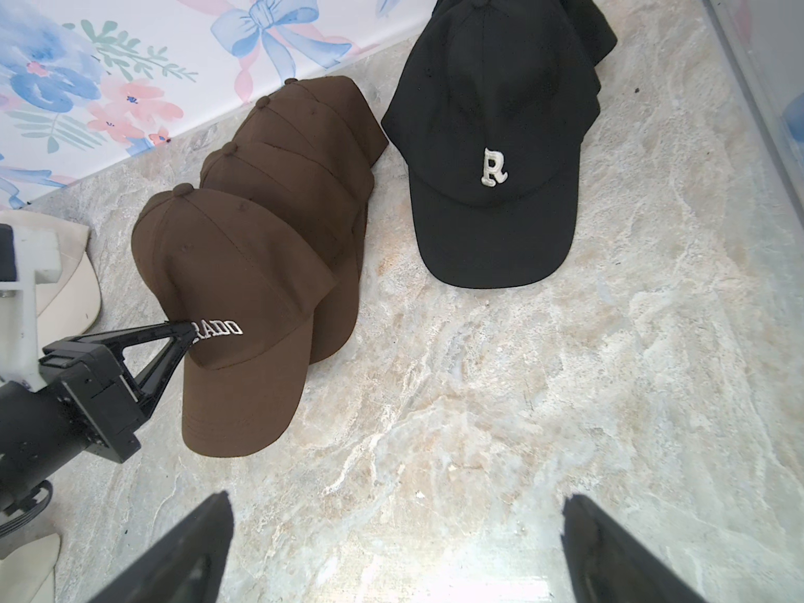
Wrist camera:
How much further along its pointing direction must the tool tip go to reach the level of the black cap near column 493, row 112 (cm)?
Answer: around 27.5cm
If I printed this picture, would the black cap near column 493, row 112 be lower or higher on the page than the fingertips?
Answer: higher
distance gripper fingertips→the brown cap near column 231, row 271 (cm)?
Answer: around 25.5cm
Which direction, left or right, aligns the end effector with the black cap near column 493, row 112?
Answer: right
